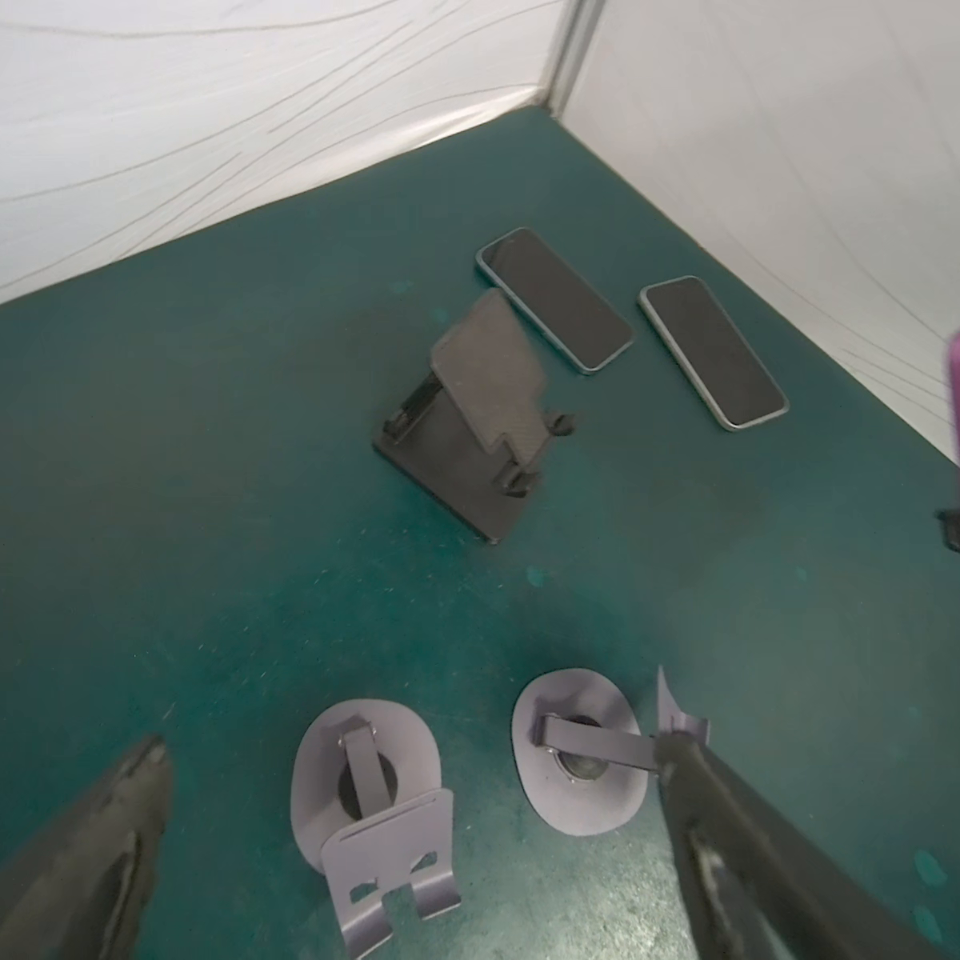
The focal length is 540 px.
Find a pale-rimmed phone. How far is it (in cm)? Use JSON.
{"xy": [557, 298], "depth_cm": 48.1}
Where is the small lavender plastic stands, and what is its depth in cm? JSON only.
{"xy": [391, 857], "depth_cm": 23.8}
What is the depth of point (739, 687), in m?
0.356
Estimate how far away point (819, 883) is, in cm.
6.2
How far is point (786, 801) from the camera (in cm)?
32.9
